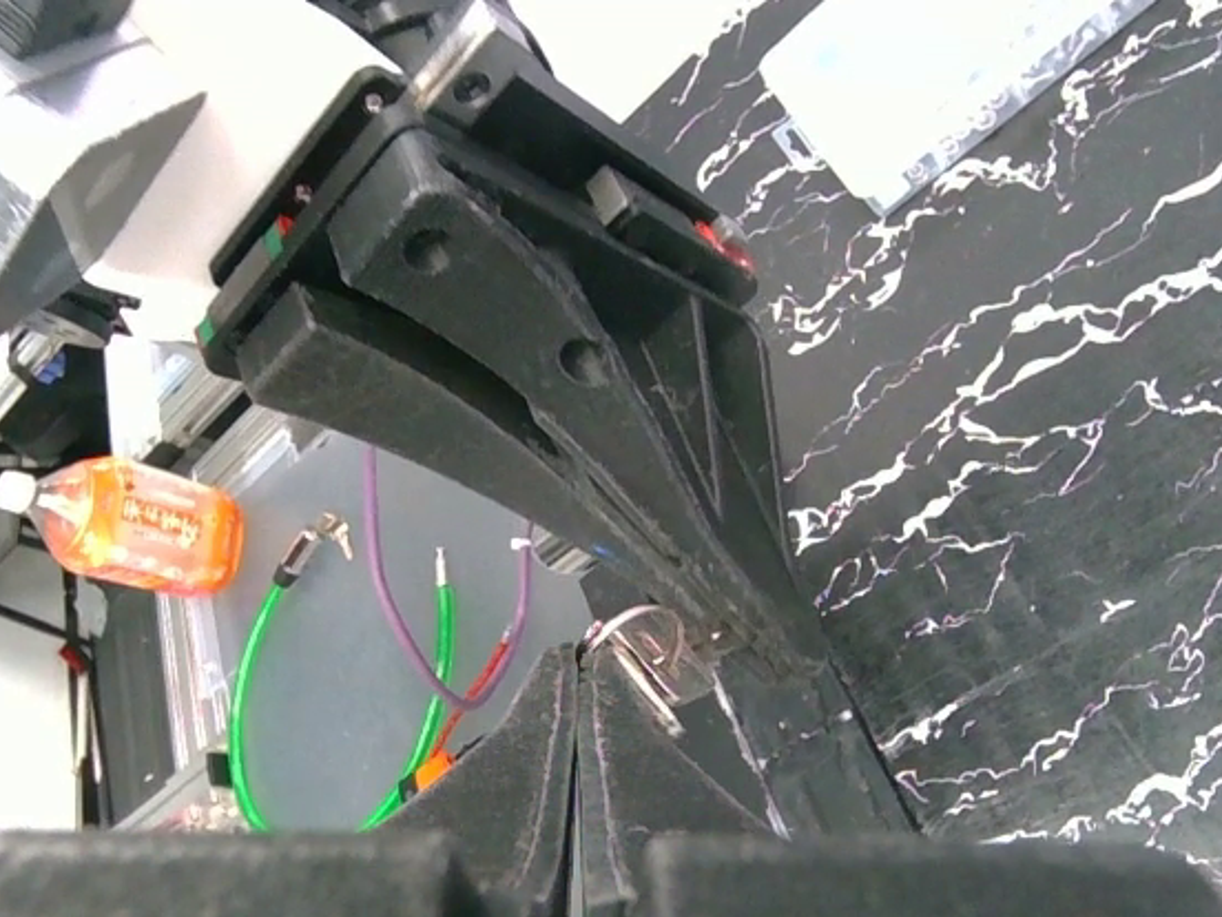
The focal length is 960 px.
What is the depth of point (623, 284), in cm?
18.3
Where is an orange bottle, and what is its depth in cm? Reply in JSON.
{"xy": [142, 530], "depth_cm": 82.1}
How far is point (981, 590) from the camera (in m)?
0.48
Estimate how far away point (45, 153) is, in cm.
11.0
